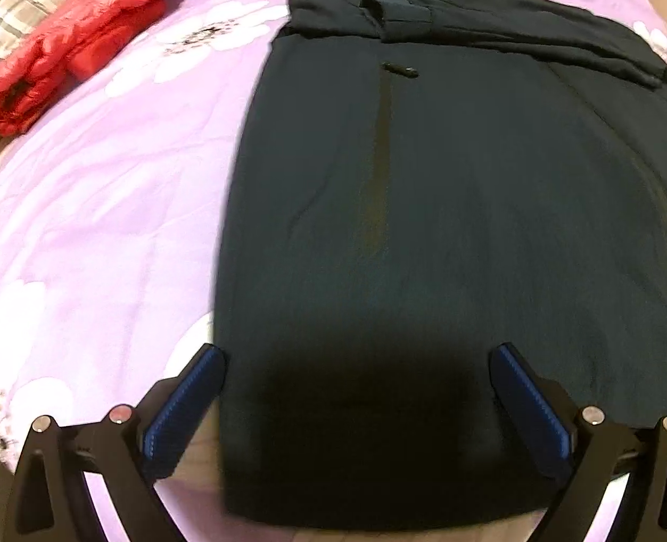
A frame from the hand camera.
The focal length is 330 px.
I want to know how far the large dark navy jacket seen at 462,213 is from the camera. 14.0 centimeters
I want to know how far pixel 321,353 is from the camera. 11.5 centimeters
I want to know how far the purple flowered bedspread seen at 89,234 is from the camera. 17.2 centimeters
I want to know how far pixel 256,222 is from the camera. 14.6 centimeters
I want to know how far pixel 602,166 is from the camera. 14.3 centimeters
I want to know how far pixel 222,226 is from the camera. 14.8 centimeters
